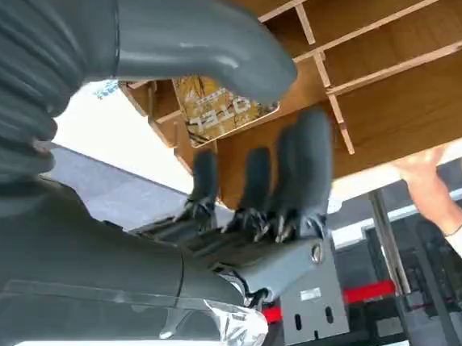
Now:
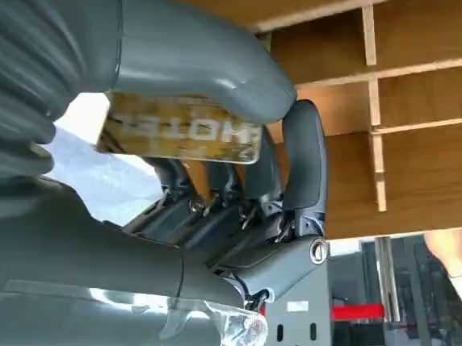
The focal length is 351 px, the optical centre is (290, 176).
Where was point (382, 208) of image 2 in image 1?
[351, 151]
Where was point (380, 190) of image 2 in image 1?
[345, 136]
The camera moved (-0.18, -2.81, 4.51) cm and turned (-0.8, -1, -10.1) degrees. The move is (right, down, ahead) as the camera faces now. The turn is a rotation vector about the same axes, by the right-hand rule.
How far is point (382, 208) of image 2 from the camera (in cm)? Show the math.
Match in image 1: (351, 151)
Lens distortion: small
With the camera's turn undone = (351, 151) rotated by (0.8, 1, 10.1) degrees = (361, 158)
Shift in y = 158 - 208 = -50 px
Pixels from centre = 158 - 176 = -18 px
Depth = (focal length * move down - pixels from centre * move ahead) / shift = (351 * (-2.81) - (-18) * 4.51) / (-50) = (-986.31 - (-81.18)) / (-50) = -905.13 / (-50) = 18.1 cm
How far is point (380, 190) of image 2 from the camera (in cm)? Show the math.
Match in image 1: (345, 136)
Lens distortion: small
With the camera's turn undone = (345, 136) rotated by (0.8, 1, 10.1) degrees = (358, 142)
Shift in y = 142 - 190 = -48 px
Pixels from centre = 142 - 176 = -34 px
Depth = (focal length * move down - pixels from centre * move ahead) / shift = (351 * (-2.81) - (-34) * 4.51) / (-48) = (-986.31 - (-153.34)) / (-48) = -832.97 / (-48) = 17.4 cm
